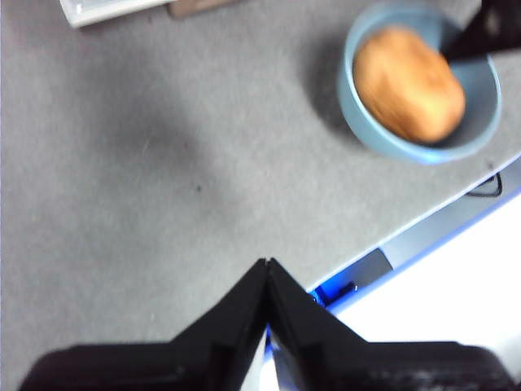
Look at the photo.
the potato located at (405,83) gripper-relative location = 9.6 centimeters to the right / 5.4 centimeters up / 16.5 centimeters forward.
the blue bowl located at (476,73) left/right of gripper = Right.
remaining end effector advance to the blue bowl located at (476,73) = 19.1 centimeters.
